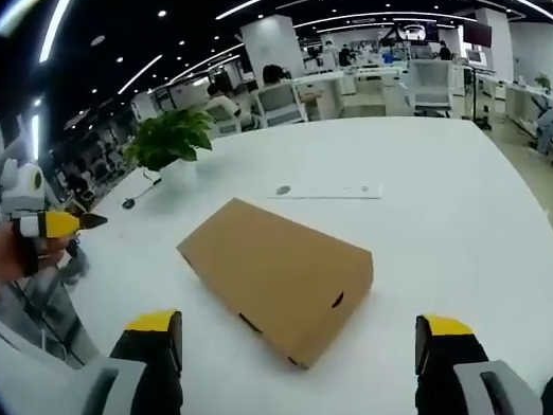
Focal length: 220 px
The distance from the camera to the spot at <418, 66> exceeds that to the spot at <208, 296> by 1.12 metres.
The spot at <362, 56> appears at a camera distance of 4.34 metres.
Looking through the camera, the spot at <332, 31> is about 4.36 metres away.
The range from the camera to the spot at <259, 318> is 0.22 metres.
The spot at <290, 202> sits 0.54 metres from the camera.
